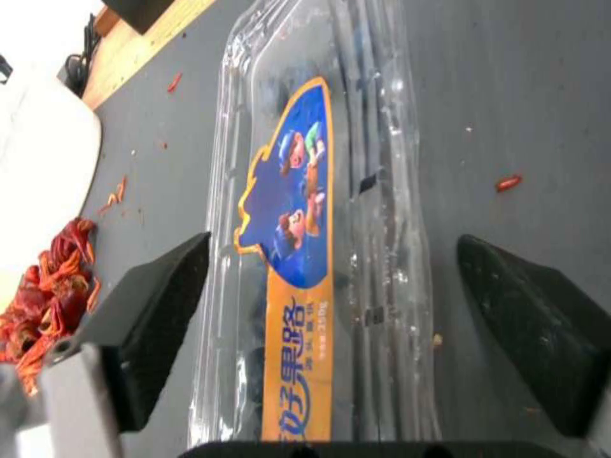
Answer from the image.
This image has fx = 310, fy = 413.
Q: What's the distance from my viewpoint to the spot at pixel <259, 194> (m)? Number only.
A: 0.147
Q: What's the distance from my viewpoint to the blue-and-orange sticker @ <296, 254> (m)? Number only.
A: 0.124
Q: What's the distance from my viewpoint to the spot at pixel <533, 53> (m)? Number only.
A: 0.124
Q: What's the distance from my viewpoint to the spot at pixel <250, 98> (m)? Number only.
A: 0.231
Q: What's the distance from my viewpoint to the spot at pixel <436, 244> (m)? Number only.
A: 0.127
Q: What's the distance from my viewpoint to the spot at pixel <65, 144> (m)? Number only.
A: 0.368
